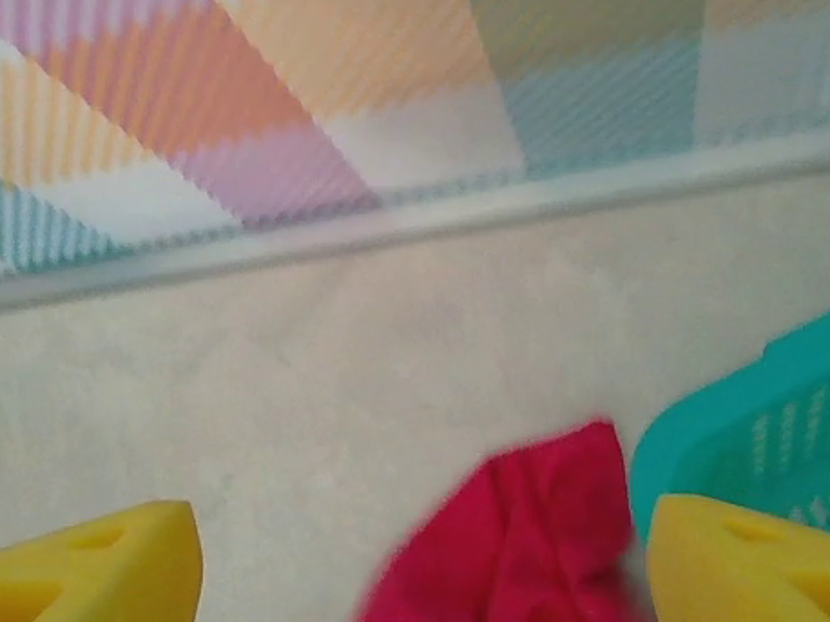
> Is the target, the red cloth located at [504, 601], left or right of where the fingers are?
From the hand's current position, the red cloth is to the right.
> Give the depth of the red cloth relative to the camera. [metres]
From the lens, the red cloth is about 0.319 m away.
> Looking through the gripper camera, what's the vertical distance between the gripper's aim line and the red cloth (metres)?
Measured in the wrist cam image, the red cloth's vertical distance from the end effector's aim line is 0.203 m down.
